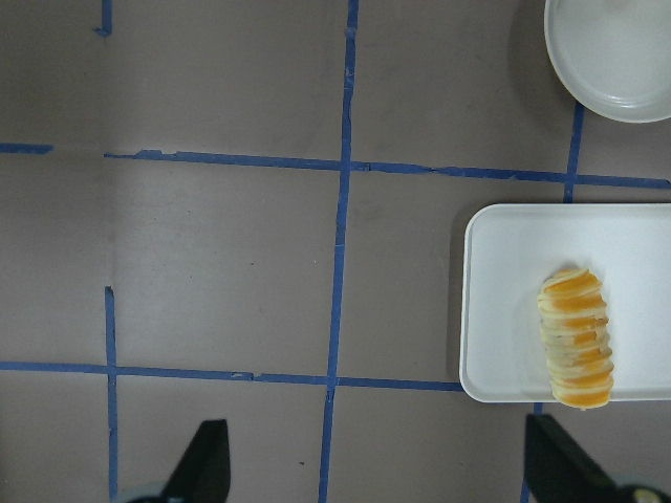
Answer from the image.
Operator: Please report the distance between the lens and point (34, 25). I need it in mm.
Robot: 479mm
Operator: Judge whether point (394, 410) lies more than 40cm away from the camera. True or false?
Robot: true
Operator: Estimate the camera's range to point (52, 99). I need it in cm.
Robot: 49.1cm
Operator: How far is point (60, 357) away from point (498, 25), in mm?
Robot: 588mm
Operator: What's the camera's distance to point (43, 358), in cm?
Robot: 54.0cm
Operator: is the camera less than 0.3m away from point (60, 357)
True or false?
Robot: false
